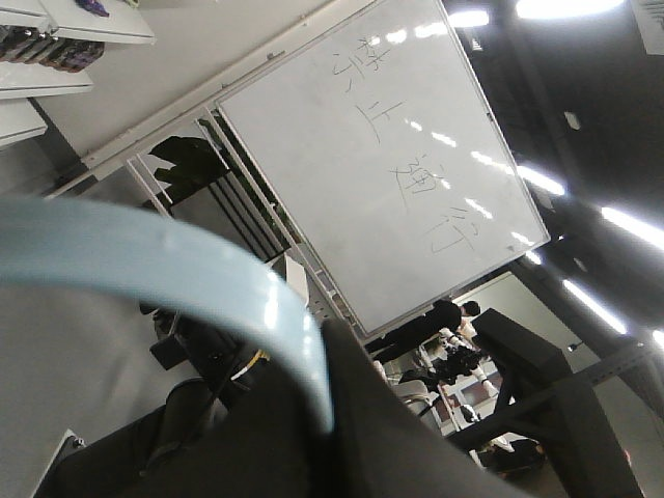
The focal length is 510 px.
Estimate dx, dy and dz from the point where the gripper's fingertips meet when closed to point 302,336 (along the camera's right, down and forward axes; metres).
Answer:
(-0.003, -0.009, -0.019)

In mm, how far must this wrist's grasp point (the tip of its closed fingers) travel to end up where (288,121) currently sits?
1889

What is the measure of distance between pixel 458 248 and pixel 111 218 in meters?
2.15

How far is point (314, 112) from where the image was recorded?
6.378 ft

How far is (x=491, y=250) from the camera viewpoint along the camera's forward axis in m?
2.13

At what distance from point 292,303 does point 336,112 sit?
1.91m

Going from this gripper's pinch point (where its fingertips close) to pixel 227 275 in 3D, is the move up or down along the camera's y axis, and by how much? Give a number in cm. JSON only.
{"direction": "up", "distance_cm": 2.4}

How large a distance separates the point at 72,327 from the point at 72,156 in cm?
96.6

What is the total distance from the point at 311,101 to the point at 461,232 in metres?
0.81

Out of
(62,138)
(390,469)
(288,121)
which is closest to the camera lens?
(390,469)

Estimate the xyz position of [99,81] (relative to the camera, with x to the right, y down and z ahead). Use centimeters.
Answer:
(-95.8, -64.9, 225.6)

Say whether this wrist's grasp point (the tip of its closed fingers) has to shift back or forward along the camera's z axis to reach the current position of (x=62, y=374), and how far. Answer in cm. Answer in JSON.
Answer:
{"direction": "forward", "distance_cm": 145.8}

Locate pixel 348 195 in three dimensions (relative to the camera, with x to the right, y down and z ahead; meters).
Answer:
(0.117, -0.137, 2.050)

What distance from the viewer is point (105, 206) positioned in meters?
0.07

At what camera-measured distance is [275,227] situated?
2105mm

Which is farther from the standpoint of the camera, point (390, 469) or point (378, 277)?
point (378, 277)

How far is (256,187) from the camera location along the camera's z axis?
204.2cm

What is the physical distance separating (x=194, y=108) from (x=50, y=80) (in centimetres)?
68.1

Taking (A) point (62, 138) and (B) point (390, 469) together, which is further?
(A) point (62, 138)

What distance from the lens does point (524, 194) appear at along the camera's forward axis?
206.3 centimetres

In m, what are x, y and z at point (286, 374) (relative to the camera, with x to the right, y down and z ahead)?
(-0.006, 0.025, 0.091)

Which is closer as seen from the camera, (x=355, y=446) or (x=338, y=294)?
(x=355, y=446)

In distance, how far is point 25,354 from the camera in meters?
1.56

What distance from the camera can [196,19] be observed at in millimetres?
2178

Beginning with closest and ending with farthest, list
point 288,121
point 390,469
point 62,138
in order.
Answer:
point 390,469
point 288,121
point 62,138

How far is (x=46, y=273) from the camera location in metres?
0.06

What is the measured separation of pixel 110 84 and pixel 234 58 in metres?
0.56
